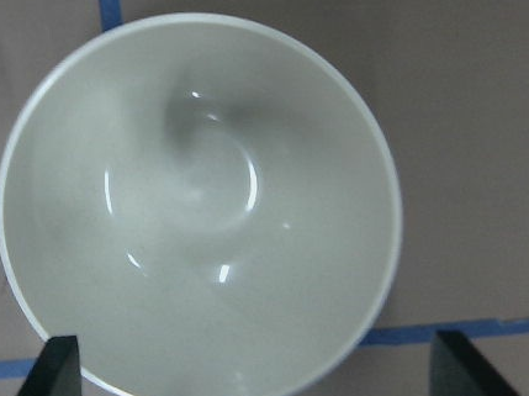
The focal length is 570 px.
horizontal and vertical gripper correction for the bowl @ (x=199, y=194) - left: 2cm, then up: 2cm
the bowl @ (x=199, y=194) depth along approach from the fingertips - 12cm
